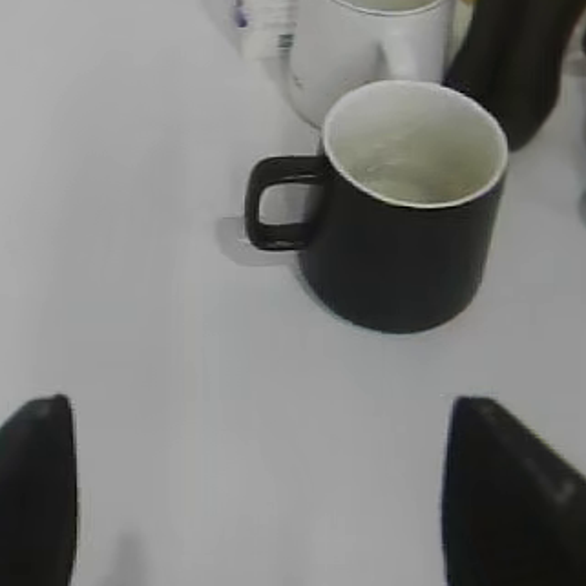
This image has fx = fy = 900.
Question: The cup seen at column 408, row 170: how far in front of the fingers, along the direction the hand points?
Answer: 323mm

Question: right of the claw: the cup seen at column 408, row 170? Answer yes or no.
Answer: yes

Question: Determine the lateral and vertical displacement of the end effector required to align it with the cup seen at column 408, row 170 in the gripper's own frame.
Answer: right by 80mm, down by 59mm

